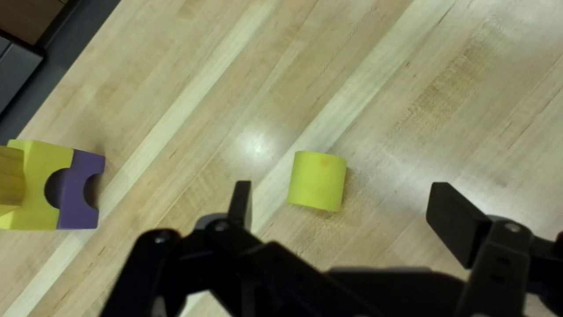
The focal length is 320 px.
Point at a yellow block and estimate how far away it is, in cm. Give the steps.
Location: (319, 167)
Edge pixels: (313, 207), (322, 153)
Apparent size = sqrt((322 - 313)**2 + (207 - 153)**2) = 55 px
Real size ~ 3.6 cm
Distance from the camera = focal length * real size / apparent size = 320 * 3.6 / 55 = 20.9 cm
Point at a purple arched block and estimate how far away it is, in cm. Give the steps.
Location: (79, 215)
Edge pixels: (73, 229), (83, 151)
Apparent size = sqrt((83 - 73)**2 + (229 - 151)**2) = 79 px
Real size ~ 7.5 cm
Distance from the camera = focal length * real size / apparent size = 320 * 7.5 / 79 = 30.4 cm
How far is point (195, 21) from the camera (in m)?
0.344
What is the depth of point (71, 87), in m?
0.403
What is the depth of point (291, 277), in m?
0.083
